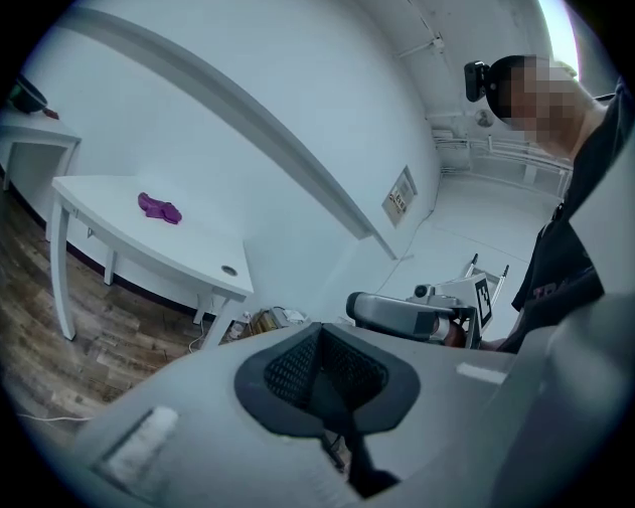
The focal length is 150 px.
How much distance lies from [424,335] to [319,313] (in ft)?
5.21

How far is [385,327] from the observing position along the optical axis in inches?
4.59

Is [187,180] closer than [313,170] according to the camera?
Yes

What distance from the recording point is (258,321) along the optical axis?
114.2cm

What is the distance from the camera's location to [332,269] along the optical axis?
1.47 metres

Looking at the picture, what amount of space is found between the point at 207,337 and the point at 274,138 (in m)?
1.15

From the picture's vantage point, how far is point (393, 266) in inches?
72.86

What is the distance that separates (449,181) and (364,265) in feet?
6.17

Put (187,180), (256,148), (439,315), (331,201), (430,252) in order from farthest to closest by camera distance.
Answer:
1. (430,252)
2. (331,201)
3. (256,148)
4. (187,180)
5. (439,315)

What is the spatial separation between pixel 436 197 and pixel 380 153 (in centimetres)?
140.4

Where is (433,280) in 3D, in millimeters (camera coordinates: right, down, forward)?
(1293, 302, 1459)

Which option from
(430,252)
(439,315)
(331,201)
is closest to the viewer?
(439,315)

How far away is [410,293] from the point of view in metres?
1.56

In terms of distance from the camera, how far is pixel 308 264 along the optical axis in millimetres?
1304

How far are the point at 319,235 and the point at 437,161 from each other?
78.88 inches

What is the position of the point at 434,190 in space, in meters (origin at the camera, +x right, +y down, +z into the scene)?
(1.646, -0.883, 1.736)

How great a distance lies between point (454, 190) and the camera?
162.5cm

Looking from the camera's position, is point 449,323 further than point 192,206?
No

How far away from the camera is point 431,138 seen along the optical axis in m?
1.34

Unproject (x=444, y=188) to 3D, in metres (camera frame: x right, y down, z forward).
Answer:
(1.866, -0.949, 1.743)

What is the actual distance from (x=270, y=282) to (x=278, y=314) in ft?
0.89

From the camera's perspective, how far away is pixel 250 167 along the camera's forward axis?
2.656 ft

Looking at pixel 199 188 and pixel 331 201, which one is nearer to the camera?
pixel 199 188
